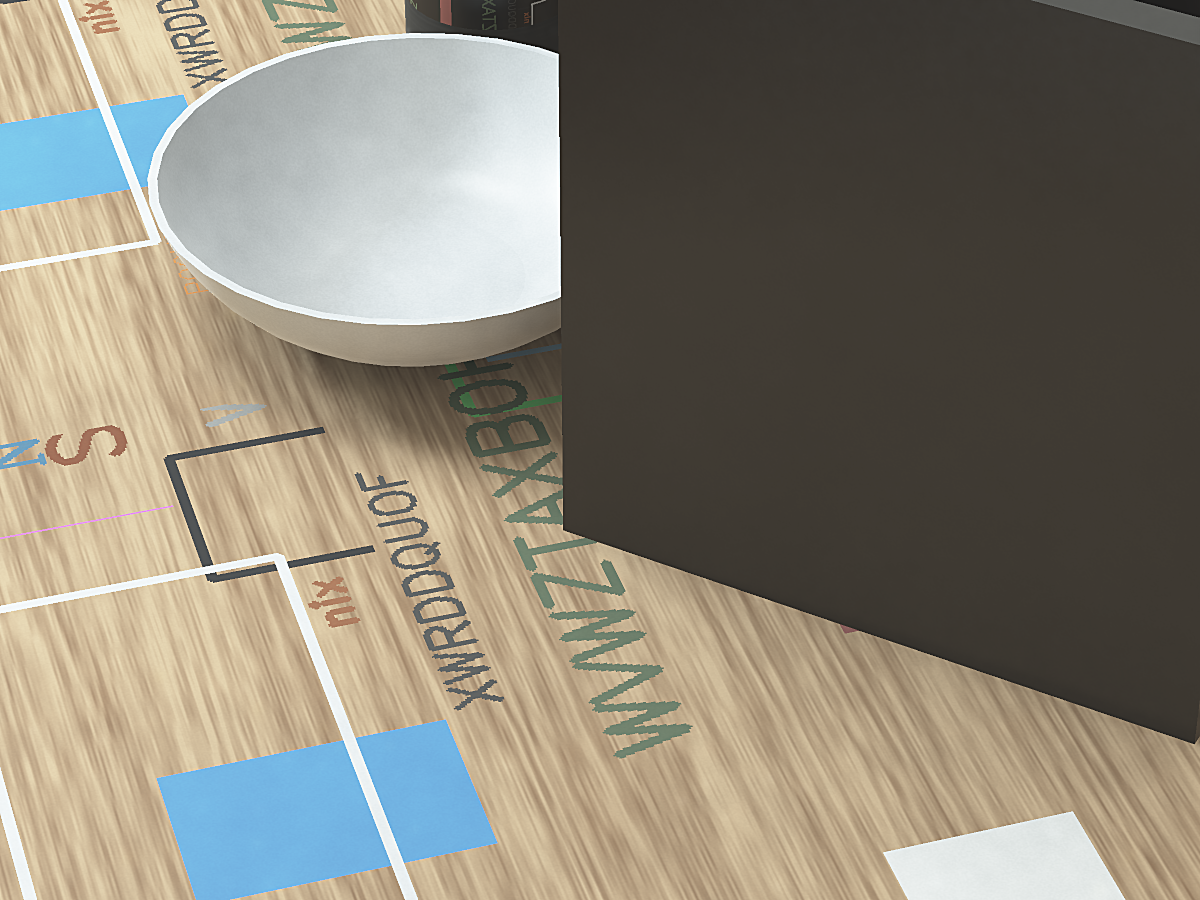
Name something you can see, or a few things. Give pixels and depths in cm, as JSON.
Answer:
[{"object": "bowl", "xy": [376, 196], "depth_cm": 130.0}]

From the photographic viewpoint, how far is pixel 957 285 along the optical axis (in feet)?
3.427

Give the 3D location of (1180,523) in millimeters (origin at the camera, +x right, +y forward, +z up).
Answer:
(155, 1051, -20)

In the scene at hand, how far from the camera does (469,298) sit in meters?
1.257

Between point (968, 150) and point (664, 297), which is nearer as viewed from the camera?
point (968, 150)

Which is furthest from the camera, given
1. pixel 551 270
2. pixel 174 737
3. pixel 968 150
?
pixel 551 270

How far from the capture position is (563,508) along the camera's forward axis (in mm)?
1163

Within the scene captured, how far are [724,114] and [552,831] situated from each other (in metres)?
0.198

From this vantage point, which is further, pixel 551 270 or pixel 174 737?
pixel 551 270

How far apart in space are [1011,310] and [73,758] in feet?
0.937

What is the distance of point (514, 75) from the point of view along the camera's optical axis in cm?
130.2

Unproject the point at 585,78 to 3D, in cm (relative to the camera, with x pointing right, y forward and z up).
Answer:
(-0.4, 106.9, 10.1)

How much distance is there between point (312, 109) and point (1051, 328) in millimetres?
348

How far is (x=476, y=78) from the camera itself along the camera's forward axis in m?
1.306

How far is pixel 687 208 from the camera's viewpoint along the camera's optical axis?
3.530ft

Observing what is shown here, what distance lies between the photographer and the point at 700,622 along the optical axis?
1.134 m

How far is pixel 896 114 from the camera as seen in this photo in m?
1.023

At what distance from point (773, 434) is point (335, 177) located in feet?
0.823
